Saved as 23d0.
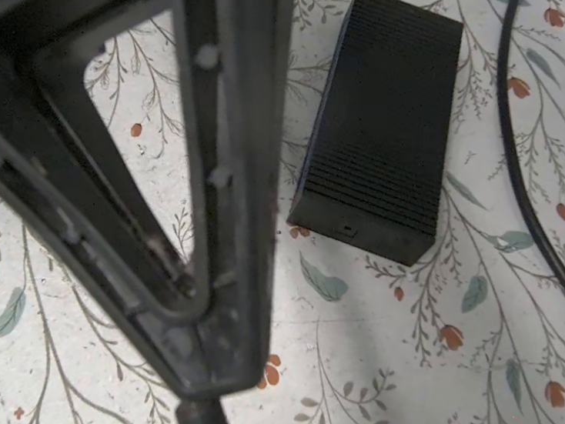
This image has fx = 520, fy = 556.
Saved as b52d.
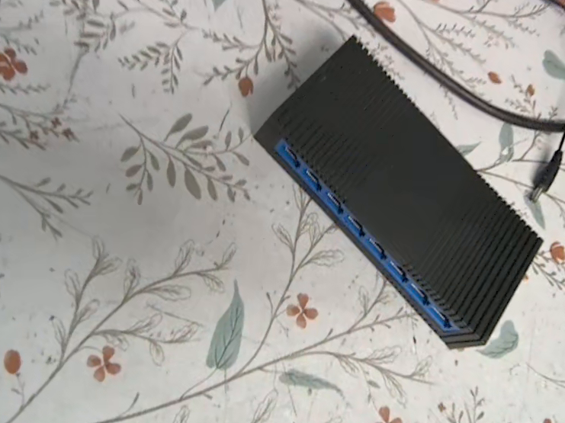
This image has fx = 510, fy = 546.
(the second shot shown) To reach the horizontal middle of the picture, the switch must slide left.
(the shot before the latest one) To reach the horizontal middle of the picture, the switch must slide left.
